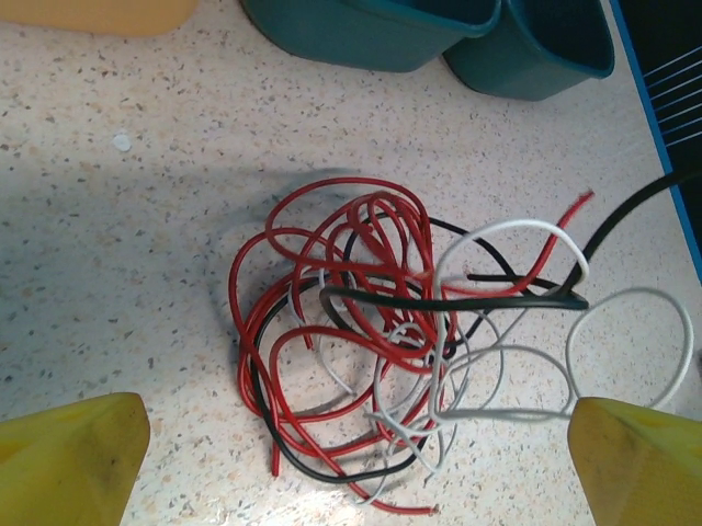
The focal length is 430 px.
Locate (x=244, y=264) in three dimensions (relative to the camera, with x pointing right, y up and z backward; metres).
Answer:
(-0.050, -0.001, -0.201)

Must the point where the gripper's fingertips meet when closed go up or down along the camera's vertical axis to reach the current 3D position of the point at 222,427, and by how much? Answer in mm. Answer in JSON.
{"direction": "down", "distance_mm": 35}

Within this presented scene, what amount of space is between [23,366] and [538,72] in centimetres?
34.5

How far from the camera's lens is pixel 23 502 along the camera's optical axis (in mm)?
61

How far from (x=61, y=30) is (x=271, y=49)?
100 millimetres

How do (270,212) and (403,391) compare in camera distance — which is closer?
(270,212)

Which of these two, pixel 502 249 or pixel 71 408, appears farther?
pixel 502 249

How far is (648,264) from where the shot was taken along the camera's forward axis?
1.527 feet

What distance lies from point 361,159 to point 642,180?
0.430 metres

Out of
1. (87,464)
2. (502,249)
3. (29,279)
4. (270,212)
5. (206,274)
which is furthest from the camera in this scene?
(502,249)

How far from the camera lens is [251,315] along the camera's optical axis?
0.192 m

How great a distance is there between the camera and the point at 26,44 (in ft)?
0.556

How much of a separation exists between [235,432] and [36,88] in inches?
6.35

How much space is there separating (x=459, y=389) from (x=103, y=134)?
0.755ft

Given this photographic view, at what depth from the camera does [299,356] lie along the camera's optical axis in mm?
206

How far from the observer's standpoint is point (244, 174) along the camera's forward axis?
211 millimetres

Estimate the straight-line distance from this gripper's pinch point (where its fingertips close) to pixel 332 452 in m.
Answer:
0.123

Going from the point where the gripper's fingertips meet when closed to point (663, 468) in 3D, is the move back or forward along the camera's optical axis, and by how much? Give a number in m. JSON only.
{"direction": "back", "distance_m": 0.027}

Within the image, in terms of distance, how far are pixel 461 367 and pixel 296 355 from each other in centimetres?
11.0

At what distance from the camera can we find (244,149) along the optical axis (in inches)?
8.45

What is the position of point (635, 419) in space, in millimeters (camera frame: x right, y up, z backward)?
(52, -28, -76)

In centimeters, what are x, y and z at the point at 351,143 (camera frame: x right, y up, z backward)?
(0.0, 7.2, -25.7)

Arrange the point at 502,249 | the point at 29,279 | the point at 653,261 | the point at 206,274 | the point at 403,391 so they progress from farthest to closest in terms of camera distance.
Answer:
the point at 653,261, the point at 502,249, the point at 403,391, the point at 206,274, the point at 29,279

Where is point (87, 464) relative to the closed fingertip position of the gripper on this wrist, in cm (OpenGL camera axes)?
(-4.8, -0.1, 1.8)

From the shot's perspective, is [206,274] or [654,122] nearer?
[206,274]

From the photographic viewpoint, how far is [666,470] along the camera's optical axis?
0.214 ft

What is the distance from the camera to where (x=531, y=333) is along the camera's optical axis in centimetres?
31.5
